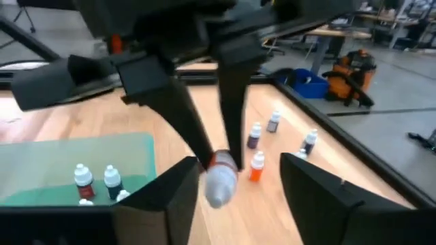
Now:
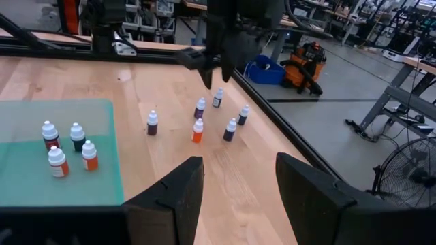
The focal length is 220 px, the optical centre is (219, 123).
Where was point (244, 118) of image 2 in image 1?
[311, 145]
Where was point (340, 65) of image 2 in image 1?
[391, 72]
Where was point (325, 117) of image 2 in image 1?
[382, 131]
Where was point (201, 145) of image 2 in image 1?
[263, 185]
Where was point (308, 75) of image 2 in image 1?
[357, 86]
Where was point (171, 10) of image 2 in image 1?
hidden
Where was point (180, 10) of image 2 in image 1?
hidden
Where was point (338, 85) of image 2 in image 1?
[391, 94]
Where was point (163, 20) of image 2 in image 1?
hidden
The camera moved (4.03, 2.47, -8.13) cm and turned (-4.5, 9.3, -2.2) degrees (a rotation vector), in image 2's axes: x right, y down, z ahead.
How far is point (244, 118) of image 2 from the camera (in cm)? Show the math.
In image 1: (311, 145)
Lens distortion: small
Without the rotation = (311, 145) rotated by (4.5, -9.3, 2.2) degrees = (271, 130)
Shift in x = 271 − 244 = 27 px
Pixels from centre = 271 − 219 = 52 px
Depth = (focal length × move right − pixels from centre × move ahead) / shift = (220 × 4.03 − 52 × (-8.13)) / 27 = (886.6 − (-422.76)) / 27 = 1309.36 / 27 = 48.5 cm
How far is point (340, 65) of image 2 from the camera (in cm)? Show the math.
In image 1: (391, 72)
Lens distortion: small
Without the rotation = (391, 72) rotated by (4.5, -9.3, 2.2) degrees = (344, 65)
Shift in x = 344 − 340 = 4 px, too small to triangulate
Estimated depth ≈ 443.8 cm
